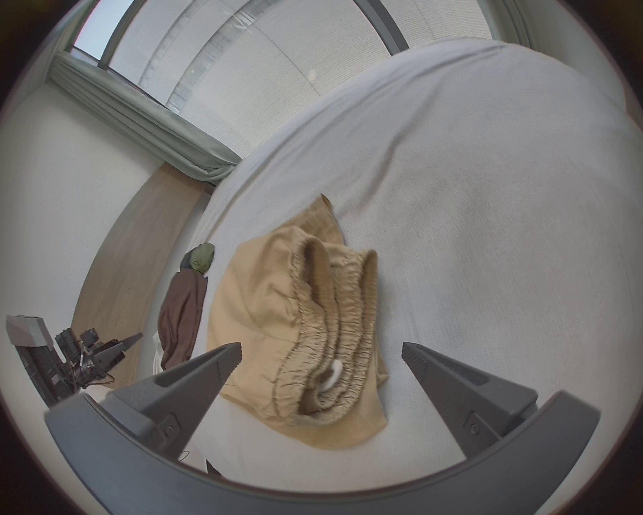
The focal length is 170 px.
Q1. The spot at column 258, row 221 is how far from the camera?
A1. The z-distance from the camera to the spot at column 258, row 221 is 37.1 cm.

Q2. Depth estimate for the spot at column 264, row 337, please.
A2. The picture puts the spot at column 264, row 337 at a depth of 16.2 cm.

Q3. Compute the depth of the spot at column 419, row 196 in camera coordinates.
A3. The spot at column 419, row 196 lies at roughly 15.8 cm from the camera.

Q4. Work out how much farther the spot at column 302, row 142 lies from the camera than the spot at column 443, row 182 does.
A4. The spot at column 302, row 142 is more remote from the camera than the spot at column 443, row 182 by 30.0 cm.

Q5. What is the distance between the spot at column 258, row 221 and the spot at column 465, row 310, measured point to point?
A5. A straight line from the spot at column 258, row 221 to the spot at column 465, row 310 would be 38.4 cm long.

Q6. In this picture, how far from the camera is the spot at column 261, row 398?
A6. The spot at column 261, row 398 lies at roughly 10.0 cm from the camera.

